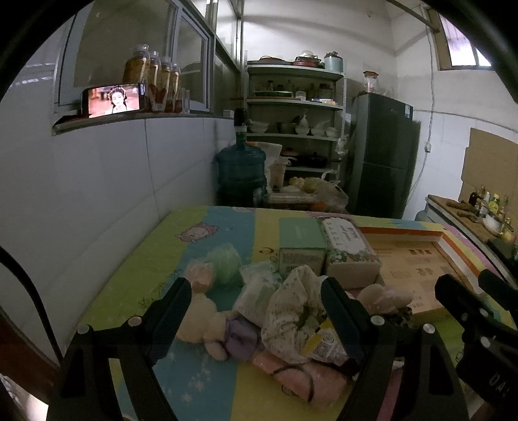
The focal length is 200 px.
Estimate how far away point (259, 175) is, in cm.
104.2
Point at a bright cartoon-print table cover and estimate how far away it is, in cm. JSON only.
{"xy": [202, 388], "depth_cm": 14.7}
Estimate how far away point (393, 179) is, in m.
1.711
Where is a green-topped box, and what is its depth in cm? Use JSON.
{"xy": [301, 240], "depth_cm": 27.2}
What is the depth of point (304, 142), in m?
2.014
